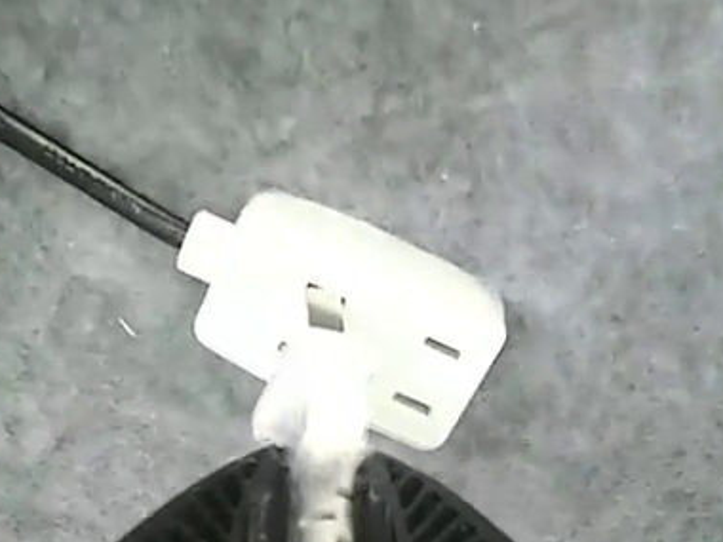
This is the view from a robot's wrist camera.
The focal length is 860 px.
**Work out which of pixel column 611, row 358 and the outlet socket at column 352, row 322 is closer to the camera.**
the outlet socket at column 352, row 322

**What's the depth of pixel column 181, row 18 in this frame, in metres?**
0.140 metres

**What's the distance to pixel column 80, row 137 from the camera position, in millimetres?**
150 millimetres

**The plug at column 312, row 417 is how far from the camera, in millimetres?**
128 millimetres

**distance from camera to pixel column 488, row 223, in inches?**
5.9 inches

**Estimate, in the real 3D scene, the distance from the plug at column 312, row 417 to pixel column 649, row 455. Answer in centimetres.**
7.5 centimetres

